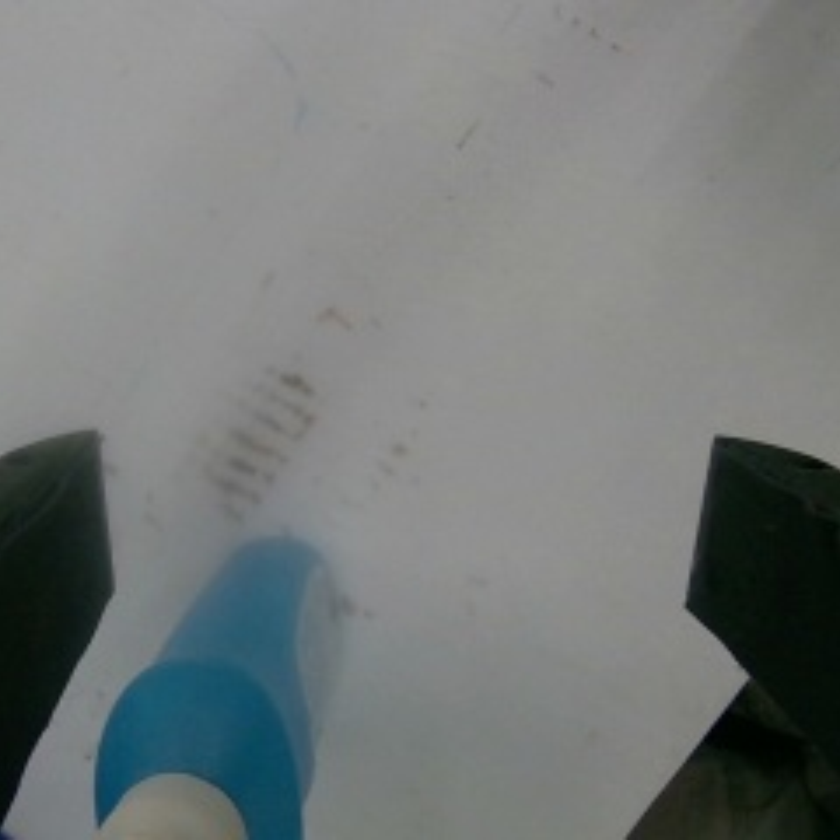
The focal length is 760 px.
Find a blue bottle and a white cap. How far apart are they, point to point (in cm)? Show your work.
Blue bottle: pixel (204, 743), depth ~ 18.3 cm
White cap: pixel (176, 806), depth ~ 16.7 cm
Difference in the image plane ~ 0.8 cm
Depth difference = 18.3 - 16.7 = 1.6 cm
Total distance = sqrt(difference in the image plane**2 + depth difference**2) = sqrt(0.8**2 + 1.6**2) = 1.8 cm
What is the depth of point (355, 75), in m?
0.33
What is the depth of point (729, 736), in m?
0.51
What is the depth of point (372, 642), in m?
0.34
